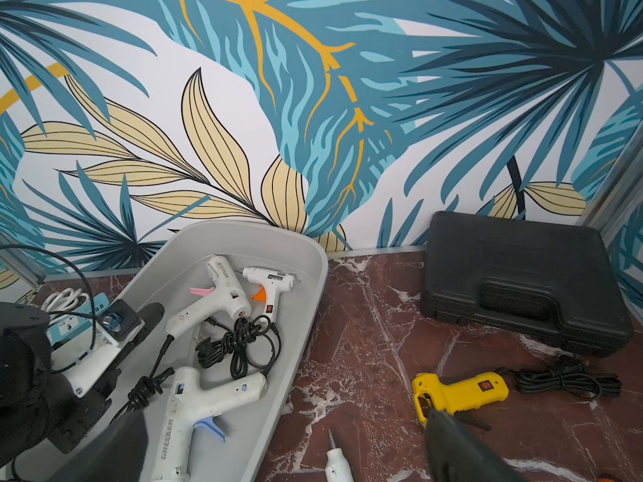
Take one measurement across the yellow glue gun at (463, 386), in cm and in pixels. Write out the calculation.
Actual span: about 11.7 cm
Edges: (413, 402), (499, 375)
Apparent span = sqrt((499 - 413)^2 + (402 - 375)^2) = 90 px
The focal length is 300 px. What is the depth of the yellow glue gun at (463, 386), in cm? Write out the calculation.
Depth = focal length * actual span / apparent span = 300 * 11.7 / 90 = 39.0 cm
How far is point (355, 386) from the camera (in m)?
0.431
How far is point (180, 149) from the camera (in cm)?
50.2
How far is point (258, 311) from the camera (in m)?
0.532
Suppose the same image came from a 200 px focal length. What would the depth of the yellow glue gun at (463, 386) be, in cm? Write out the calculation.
Depth = focal length * actual span / apparent span = 200 * 11.7 / 90 = 26.0 cm
